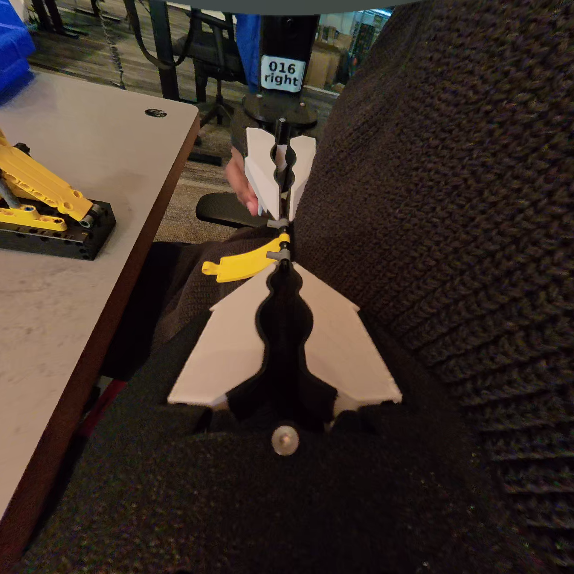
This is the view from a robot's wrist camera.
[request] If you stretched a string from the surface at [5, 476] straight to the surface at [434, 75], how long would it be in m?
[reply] about 0.286 m
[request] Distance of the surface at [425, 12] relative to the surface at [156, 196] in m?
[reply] about 0.285 m
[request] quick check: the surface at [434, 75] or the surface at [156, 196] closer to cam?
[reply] the surface at [434, 75]
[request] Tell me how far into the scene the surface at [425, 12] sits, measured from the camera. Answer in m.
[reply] about 0.124 m
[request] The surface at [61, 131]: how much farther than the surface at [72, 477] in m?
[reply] about 0.279 m
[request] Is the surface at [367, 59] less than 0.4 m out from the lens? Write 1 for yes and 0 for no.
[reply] 1
